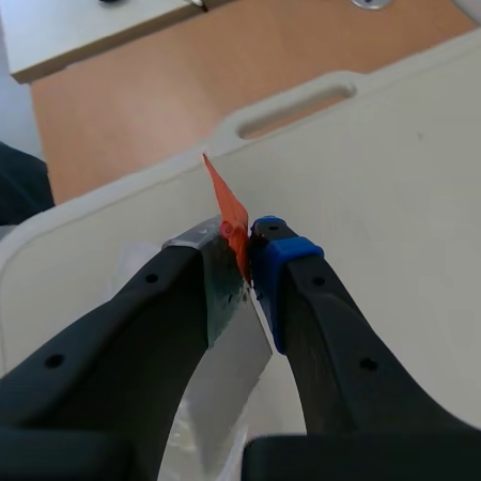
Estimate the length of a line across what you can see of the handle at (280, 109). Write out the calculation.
True size ≈ 13.8 cm
Endpoints: (207, 143), (359, 74)
Size in the image = sqrt((359 - 207)^2 + (143 - 74)^2) = 167 px
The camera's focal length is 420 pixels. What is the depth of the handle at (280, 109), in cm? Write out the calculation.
Depth = focal length * true size / size in the image = 420 * 13.8 / 167 = 34.7 cm
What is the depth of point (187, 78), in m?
0.664
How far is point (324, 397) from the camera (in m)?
0.070
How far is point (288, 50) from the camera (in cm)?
66.6
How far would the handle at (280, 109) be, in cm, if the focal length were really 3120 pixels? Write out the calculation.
Depth = focal length * true size / size in the image = 3120 * 13.8 / 167 = 257.8 cm
